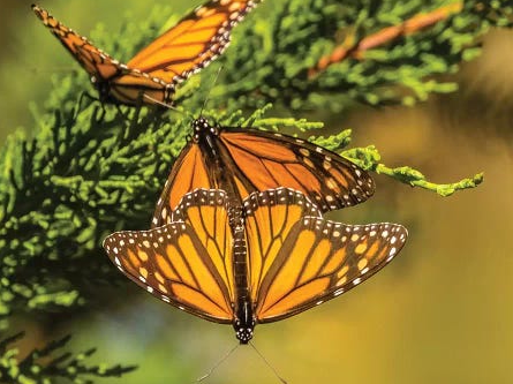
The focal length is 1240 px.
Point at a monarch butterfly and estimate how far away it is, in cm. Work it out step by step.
Position in the image: (251, 257)
Endpoints: (113, 260), (399, 250)
Size in the image = √((399 - 113)² + (260 - 250)²) = 286 px
Physical size ≈ 8.7 cm
Distance = focal length × physical size / size in the image = 1240 × 8.7 / 286 = 37.7 cm
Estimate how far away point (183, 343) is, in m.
0.484
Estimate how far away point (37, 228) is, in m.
0.380
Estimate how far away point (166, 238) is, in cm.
37.4
